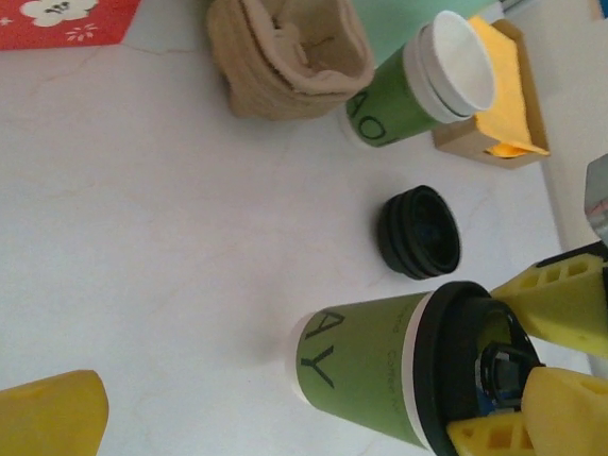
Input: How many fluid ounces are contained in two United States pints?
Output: Two United States pints contain 32 United States fluid ounces.
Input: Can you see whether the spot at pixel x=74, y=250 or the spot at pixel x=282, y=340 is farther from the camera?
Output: the spot at pixel x=282, y=340
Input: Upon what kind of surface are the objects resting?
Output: The objects are resting on a whitish surface with faint marble-like veining.
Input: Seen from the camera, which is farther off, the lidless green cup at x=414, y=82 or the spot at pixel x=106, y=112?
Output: the lidless green cup at x=414, y=82
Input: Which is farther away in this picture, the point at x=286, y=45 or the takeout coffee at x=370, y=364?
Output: the point at x=286, y=45
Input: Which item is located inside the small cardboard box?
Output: A folded yellow-orange material is inside the cardboard box.
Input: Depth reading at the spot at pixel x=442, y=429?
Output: 6.8 in
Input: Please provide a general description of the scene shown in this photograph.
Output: A green paper cup with a black lid is positioned between yellow gripper fingers above a pale tabletop. Nearby are a stack of black lids, a stack of open green cups, a brown fabric pouch, and a cardboard box holding something yellow-orange. Part of a red item with a white flower design is visible in the upper left corner.
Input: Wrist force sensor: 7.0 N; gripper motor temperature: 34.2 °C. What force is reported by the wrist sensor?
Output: 7.0 N
